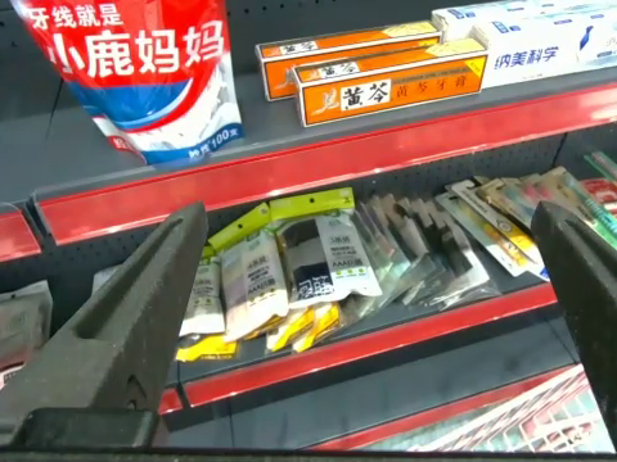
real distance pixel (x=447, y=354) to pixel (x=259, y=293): 578 mm
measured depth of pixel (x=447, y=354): 1022 mm
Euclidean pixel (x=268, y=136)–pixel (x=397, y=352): 777 mm
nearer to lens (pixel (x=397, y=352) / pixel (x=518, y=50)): pixel (x=518, y=50)
